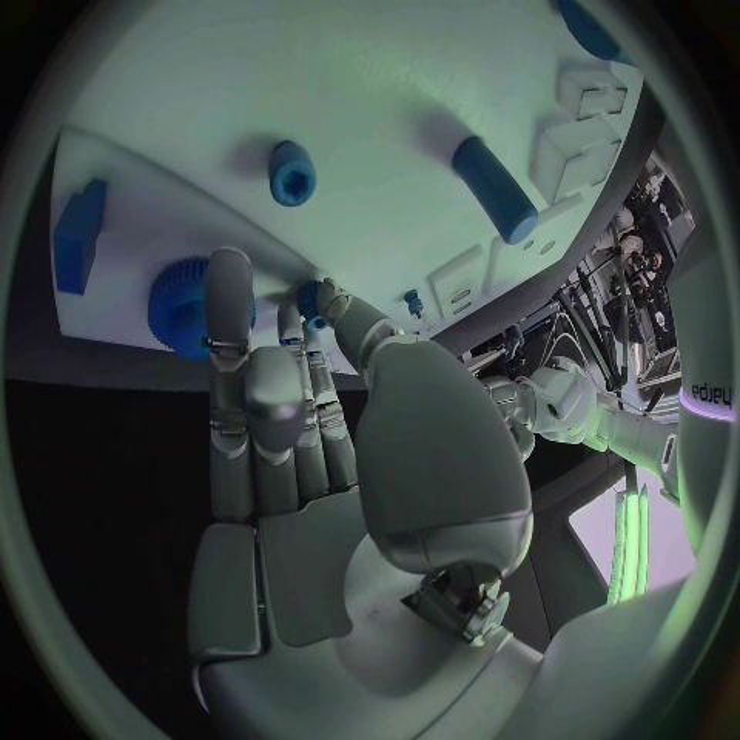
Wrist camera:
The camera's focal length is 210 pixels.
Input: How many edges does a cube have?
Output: Twelve edges
Input: What is the distance between the blue gear located at (184, 304) and the spot at pixel (336, 173), measured point to point? Give it in cm.
Output: 8.5 centimetres
Input: the blue gear located at (184, 304) further than 4 centimetres from cam
True or false?
Output: true
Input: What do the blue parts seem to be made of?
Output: They seem to be made of plastic.
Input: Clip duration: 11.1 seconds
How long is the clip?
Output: The clip lasts 11.1 seconds.
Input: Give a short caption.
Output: Robot hand at a board of blue parts
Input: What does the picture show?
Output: A grey robotic hand reaches toward blue parts, including gears and cylinders, on a pale board, with a cluttered room in the background.
